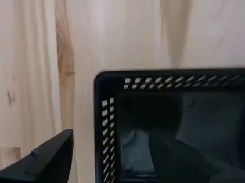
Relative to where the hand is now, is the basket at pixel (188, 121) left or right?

Right

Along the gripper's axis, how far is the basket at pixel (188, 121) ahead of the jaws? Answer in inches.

~2.2 inches

